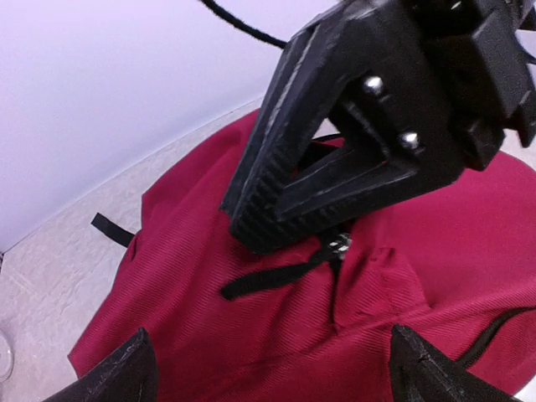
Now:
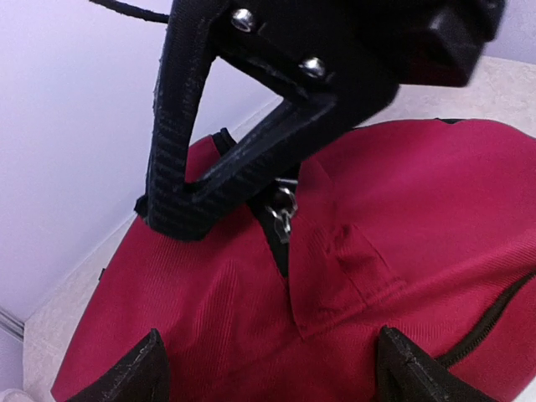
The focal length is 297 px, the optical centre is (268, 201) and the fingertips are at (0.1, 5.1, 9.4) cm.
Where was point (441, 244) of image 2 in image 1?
[463, 276]
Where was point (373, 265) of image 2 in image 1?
[408, 287]
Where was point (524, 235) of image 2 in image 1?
[527, 282]
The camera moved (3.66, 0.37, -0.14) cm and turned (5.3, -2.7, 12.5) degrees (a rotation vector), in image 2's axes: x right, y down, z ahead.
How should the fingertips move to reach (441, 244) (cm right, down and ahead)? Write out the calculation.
Same point in image 1: (463, 276)
Lens distortion: too large to triangulate
Depth ≈ 11.8 cm
Right of the camera ≈ 7.9 cm
Down from the camera ≈ 1.9 cm
Offset = (right, down, depth) − fingertips = (7.9, 1.9, 11.8) − (0.1, 5.1, 9.4) = (7.8, -3.2, 2.4) cm
Would closing now pinch that exact spot? no
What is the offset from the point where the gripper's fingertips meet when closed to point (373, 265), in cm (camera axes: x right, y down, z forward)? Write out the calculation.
Same point in image 1: (408, 287)
Lens distortion: too large to triangulate
Depth ≈ 11.9 cm
Right of the camera ≈ 4.4 cm
Down from the camera ≈ 2.7 cm
Offset = (right, down, depth) − fingertips = (4.4, 2.7, 11.9) − (0.1, 5.1, 9.4) = (4.3, -2.4, 2.5) cm
Would closing now pinch that exact spot? no
